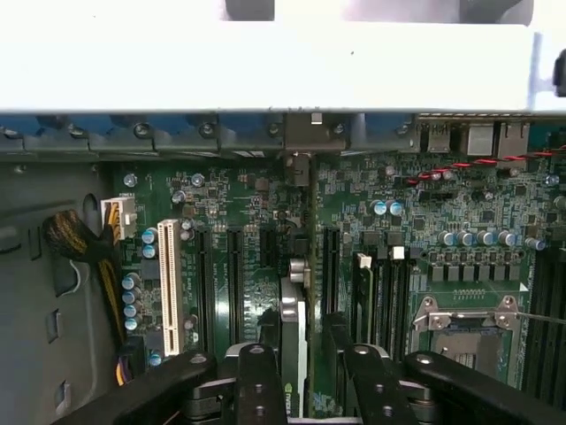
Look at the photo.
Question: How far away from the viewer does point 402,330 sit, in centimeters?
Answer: ~23.4 centimeters

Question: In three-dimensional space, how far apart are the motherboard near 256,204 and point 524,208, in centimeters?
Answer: ~17.7 centimeters

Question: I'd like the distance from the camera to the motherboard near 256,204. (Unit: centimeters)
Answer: ~22.2 centimeters

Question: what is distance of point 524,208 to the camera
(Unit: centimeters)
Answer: ~22.8 centimeters

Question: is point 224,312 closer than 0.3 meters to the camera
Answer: Yes

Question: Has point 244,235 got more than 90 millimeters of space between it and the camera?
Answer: Yes

